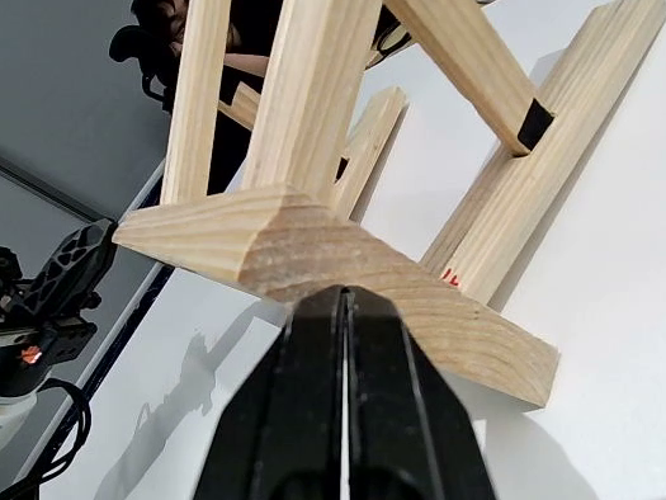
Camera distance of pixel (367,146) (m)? Around 0.35 m
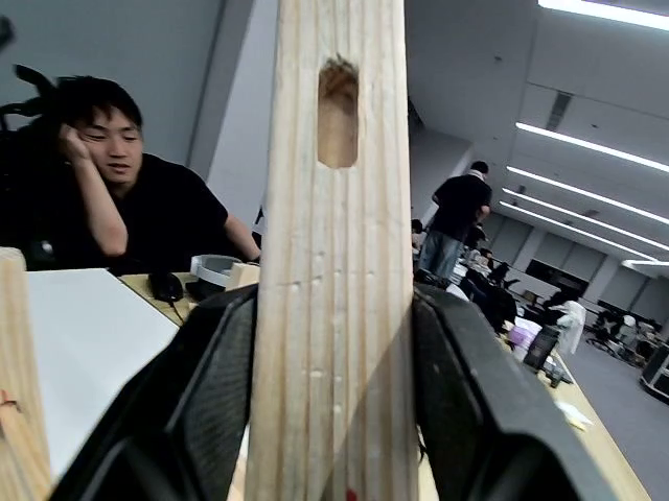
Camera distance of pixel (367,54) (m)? Around 0.09 m
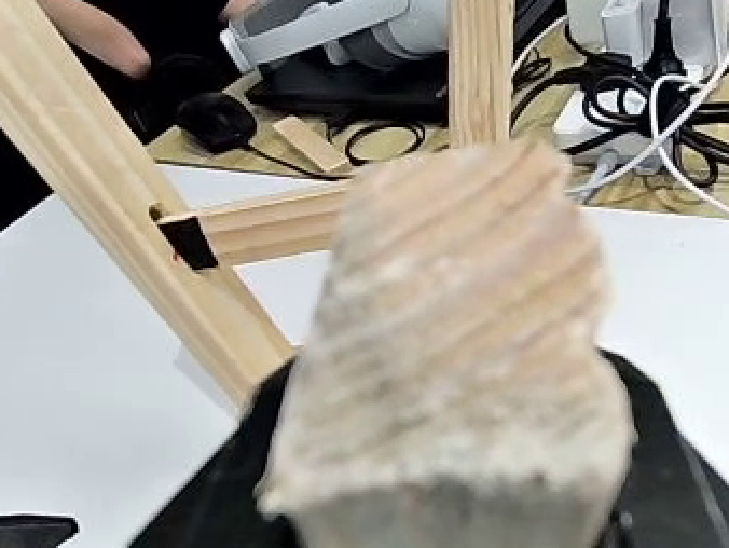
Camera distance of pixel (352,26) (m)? Around 0.59 m
